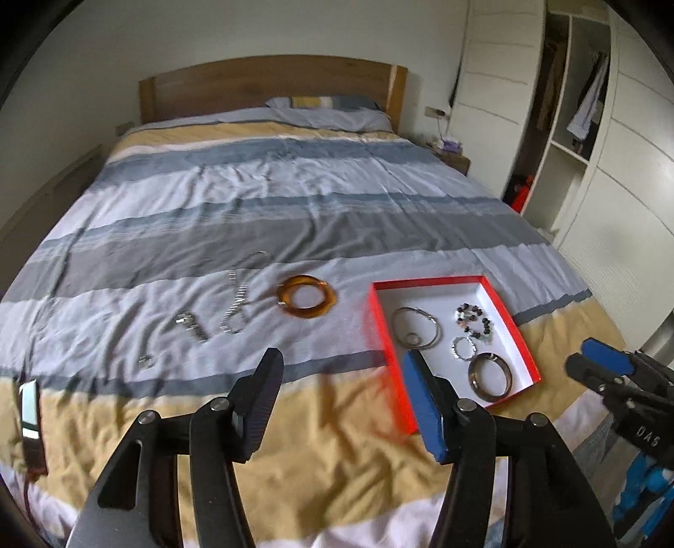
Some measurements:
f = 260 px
camera range to point [305, 328] (metres) = 0.337
camera range to point [343, 419] (metres) = 0.254
camera range to point [456, 361] (metres) = 0.324
camera range to point [313, 142] (metres) = 1.039
camera range to point [307, 360] (metres) = 0.301
camera range to point [456, 356] (metres) = 0.327
distance between point [161, 241] and point [305, 328] (metres) = 0.367
point [161, 241] camera depth (metres) = 0.432
